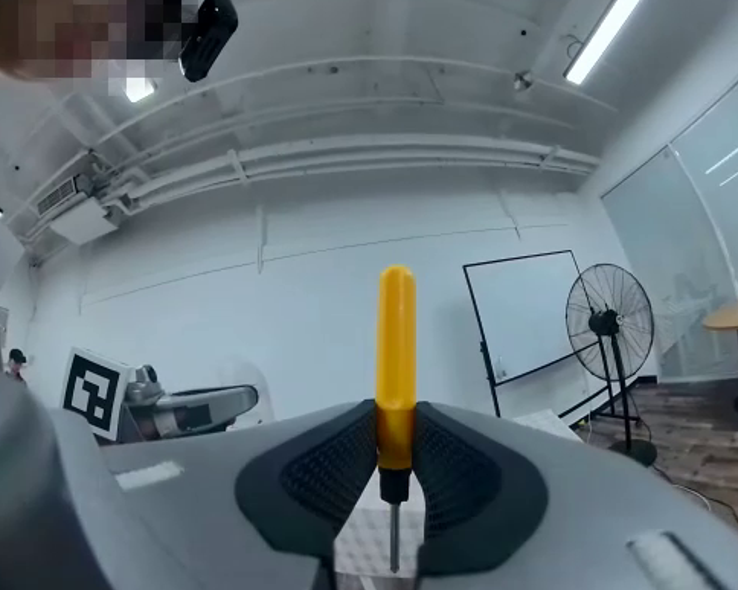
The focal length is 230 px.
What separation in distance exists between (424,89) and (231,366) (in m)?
3.243

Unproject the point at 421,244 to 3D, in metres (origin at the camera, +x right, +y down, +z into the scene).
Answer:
(0.458, -0.447, 1.969)

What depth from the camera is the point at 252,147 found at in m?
1.872

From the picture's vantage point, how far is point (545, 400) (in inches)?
60.65

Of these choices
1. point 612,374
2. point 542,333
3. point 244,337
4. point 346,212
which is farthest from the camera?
point 346,212

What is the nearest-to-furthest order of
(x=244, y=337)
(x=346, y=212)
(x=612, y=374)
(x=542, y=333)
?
(x=612, y=374), (x=542, y=333), (x=244, y=337), (x=346, y=212)

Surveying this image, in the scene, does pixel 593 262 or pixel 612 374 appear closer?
pixel 612 374

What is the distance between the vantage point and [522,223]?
2.035 meters

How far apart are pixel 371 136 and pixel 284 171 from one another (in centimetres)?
75.7

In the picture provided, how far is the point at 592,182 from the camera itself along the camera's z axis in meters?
1.870

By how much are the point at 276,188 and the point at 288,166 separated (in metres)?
0.555

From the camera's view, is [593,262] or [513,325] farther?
[593,262]

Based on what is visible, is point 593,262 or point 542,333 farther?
point 593,262

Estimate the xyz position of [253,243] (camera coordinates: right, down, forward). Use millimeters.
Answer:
(-1040, -458, 1985)

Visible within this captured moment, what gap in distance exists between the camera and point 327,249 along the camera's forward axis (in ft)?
6.440

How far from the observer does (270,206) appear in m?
2.099

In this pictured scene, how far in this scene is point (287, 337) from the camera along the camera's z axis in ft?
5.776

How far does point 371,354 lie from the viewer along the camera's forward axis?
1.719 m

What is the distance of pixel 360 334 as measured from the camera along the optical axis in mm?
1762

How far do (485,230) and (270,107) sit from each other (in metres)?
2.343

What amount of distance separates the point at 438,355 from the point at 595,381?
66.76 inches

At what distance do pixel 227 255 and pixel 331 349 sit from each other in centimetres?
127.2

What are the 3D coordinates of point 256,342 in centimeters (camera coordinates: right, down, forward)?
(-88.7, 36.8, 175.2)
